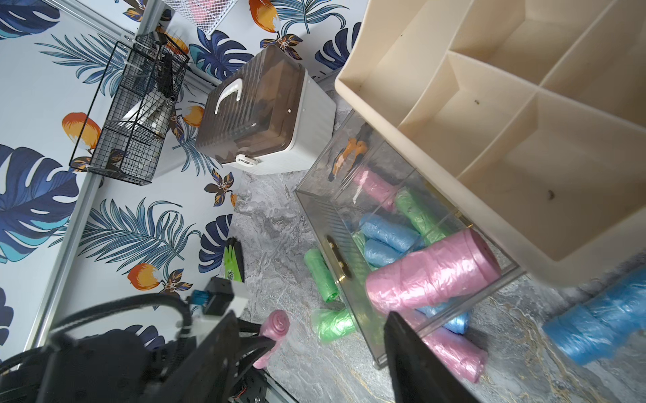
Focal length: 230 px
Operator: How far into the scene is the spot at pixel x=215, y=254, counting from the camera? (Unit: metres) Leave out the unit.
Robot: 0.837
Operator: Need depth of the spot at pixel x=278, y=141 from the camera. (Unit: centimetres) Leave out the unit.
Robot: 46.1
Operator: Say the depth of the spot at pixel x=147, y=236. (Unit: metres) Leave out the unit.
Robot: 0.687
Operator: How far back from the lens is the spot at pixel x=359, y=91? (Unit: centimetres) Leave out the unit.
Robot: 22.4
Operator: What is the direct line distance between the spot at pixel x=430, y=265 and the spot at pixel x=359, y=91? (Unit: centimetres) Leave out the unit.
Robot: 16.2
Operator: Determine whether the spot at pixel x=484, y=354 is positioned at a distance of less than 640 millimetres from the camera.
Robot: Yes
